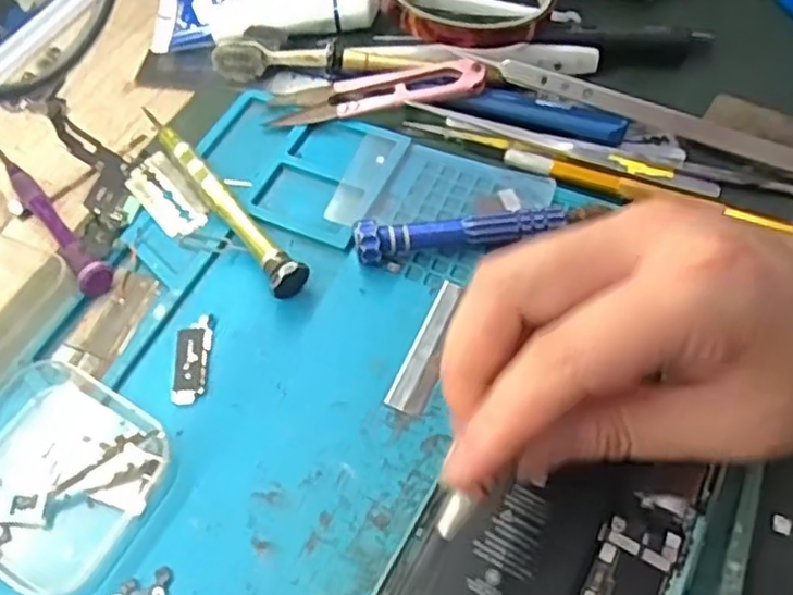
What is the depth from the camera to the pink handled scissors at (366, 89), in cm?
34.4
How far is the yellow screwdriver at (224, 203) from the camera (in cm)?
31.3
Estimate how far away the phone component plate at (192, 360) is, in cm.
27.5
